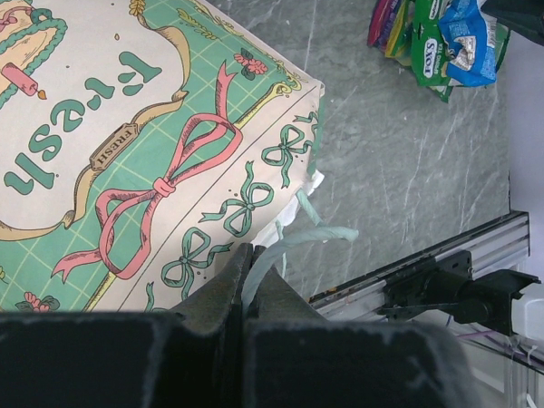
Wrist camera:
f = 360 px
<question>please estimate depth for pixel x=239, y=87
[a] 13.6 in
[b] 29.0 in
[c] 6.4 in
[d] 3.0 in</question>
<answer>c</answer>
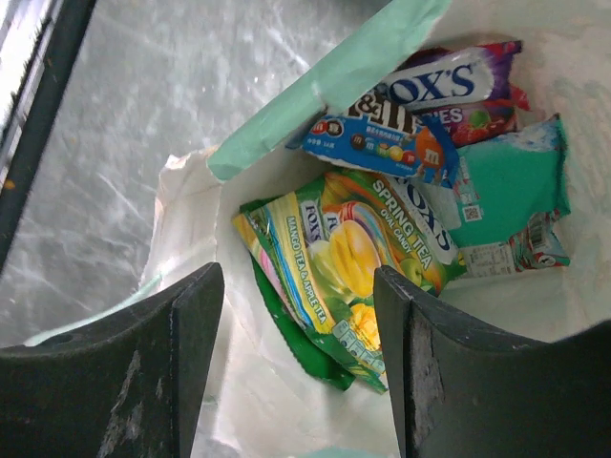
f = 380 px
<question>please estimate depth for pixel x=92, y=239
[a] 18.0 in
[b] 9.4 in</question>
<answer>b</answer>
